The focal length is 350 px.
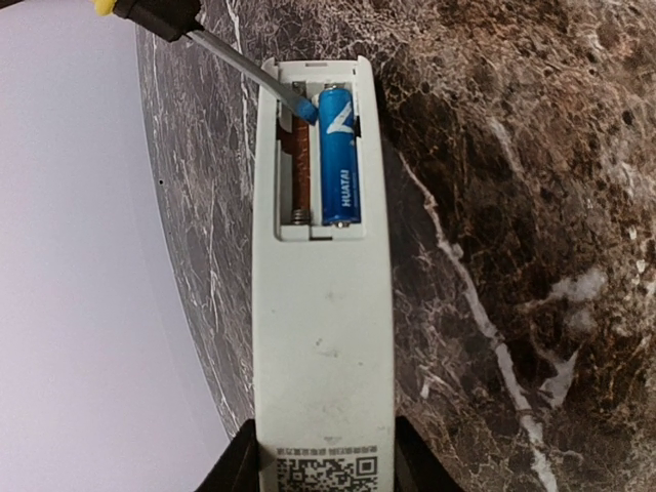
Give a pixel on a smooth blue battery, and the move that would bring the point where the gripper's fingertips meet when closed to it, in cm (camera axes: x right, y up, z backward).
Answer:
(339, 156), offset (0.3, 7.9, -0.1)

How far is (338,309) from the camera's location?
84 millimetres

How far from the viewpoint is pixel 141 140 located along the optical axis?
518mm

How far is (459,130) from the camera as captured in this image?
0.091m

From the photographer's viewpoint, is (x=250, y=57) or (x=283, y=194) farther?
(x=250, y=57)

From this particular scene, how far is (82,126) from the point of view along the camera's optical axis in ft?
1.534

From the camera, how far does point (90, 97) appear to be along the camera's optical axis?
1.564ft

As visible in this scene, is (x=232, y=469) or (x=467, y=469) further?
(x=467, y=469)

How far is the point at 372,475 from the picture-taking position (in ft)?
0.243

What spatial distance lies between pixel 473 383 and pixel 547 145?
79 millimetres

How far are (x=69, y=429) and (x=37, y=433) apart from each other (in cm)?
5.7

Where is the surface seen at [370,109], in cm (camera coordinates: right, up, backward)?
(1.5, 4.0, -9.6)

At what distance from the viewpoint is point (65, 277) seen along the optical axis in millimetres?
434

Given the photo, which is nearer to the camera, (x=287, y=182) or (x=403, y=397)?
(x=287, y=182)

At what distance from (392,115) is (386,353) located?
7.5 cm

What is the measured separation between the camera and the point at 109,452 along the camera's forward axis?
42.0cm

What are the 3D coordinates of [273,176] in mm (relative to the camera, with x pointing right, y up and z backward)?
(-12, 18, -91)

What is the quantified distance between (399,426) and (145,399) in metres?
0.522
